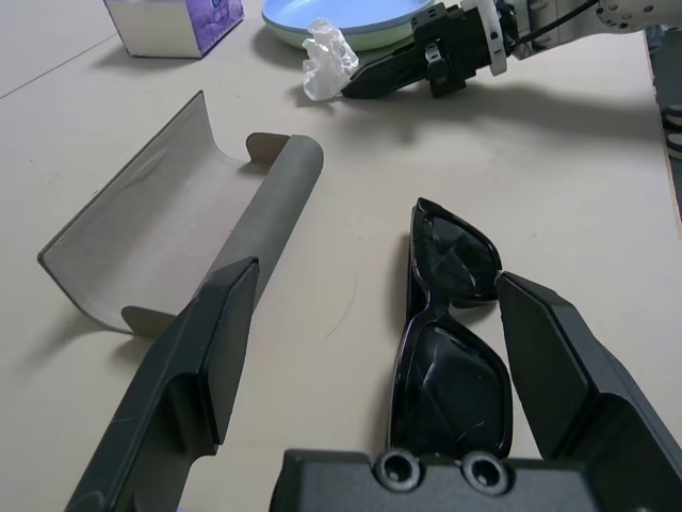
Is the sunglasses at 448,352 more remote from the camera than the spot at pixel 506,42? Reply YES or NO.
NO
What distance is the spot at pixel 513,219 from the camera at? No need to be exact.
Its depth is about 26cm.
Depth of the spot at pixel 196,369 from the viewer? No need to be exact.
Around 8cm.
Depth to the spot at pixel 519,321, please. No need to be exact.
11cm, roughly.
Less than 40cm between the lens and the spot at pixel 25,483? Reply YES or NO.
YES
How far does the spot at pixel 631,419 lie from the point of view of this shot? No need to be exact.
The depth is 7cm.
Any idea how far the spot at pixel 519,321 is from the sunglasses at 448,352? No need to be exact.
Best guess: 8cm.
